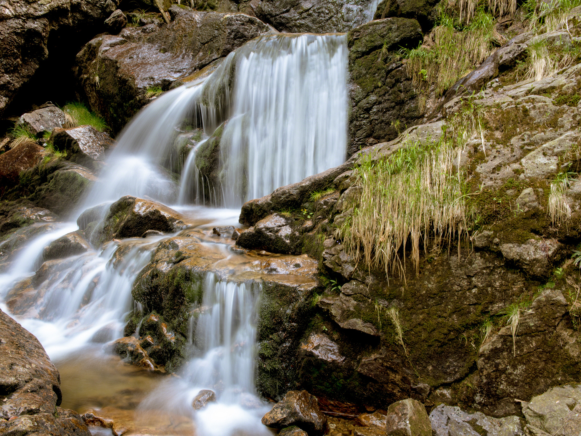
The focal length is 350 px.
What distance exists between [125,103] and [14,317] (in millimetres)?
7262

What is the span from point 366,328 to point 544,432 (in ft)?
4.33

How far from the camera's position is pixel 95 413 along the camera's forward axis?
3.18m

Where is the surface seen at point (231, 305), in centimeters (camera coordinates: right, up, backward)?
(-65, -96, -383)

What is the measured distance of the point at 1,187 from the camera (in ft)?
30.9

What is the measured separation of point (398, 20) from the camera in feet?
22.1

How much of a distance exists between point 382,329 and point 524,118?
7.79 ft

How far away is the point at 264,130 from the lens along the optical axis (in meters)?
7.58

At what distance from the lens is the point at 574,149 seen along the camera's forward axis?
294 cm

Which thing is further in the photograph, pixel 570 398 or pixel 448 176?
pixel 448 176

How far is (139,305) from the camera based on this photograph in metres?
4.64

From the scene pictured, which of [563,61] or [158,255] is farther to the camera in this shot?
[158,255]

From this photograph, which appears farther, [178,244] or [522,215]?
[178,244]

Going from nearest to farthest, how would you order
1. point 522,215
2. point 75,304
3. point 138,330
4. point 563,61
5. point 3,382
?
point 3,382 < point 522,215 < point 563,61 < point 138,330 < point 75,304

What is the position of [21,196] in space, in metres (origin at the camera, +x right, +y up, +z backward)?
(-7.18, 0.58, -9.09)

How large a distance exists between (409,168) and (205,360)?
9.77 ft

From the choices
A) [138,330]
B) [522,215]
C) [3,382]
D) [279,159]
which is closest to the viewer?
[3,382]

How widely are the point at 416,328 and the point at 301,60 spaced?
6.51m

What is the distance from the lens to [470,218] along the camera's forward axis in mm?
3034

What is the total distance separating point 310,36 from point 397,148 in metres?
5.30

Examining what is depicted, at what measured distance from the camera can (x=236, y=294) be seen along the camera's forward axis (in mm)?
3817

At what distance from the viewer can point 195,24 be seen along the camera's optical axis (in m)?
11.1

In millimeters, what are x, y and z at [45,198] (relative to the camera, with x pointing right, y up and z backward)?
(-6162, 502, -8577)
